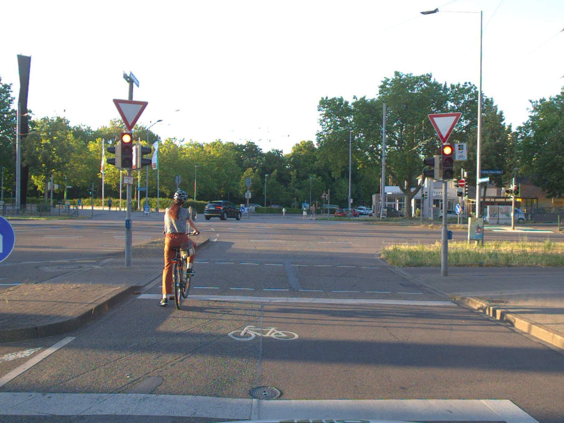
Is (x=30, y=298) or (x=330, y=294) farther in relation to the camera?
(x=330, y=294)

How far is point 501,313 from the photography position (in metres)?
8.69

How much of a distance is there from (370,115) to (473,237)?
139ft

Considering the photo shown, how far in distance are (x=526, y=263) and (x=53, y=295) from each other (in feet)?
43.0

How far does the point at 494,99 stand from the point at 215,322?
5839 cm

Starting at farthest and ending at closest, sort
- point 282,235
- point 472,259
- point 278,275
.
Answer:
1. point 282,235
2. point 472,259
3. point 278,275

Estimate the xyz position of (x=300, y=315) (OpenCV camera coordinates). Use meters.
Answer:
(0.28, 1.48, 8.51)

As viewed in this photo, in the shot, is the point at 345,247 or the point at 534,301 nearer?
the point at 534,301

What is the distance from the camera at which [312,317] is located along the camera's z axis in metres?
8.38

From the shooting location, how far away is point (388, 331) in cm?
744

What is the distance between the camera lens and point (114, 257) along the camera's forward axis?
1679 cm

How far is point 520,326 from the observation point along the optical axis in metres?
7.89

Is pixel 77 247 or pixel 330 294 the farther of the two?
pixel 77 247

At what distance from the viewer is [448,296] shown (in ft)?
35.8

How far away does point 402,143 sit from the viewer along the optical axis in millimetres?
68677

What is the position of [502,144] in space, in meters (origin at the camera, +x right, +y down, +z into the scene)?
(22.78, -6.57, 58.17)

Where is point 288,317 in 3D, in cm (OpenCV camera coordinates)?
(9, 148, 837)

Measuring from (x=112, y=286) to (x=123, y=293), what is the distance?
615 mm

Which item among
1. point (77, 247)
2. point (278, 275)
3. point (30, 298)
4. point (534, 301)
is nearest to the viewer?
point (30, 298)

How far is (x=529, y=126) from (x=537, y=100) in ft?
19.2

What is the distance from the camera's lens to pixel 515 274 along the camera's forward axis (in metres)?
14.2

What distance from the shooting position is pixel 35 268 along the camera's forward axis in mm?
14287

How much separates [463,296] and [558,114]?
65.8 meters
